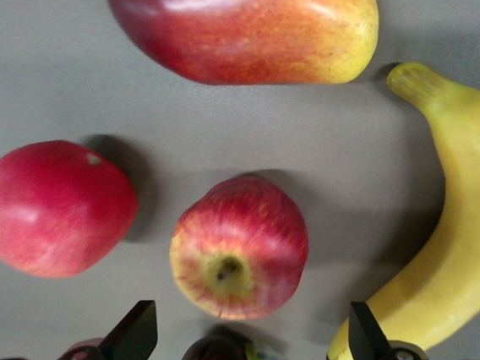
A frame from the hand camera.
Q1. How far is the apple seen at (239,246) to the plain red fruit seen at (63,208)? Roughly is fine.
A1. 9 centimeters.

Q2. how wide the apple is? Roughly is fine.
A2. 7 centimeters.

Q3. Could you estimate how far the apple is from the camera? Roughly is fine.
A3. 15 centimeters.

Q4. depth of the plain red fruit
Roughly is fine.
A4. 16 centimeters.

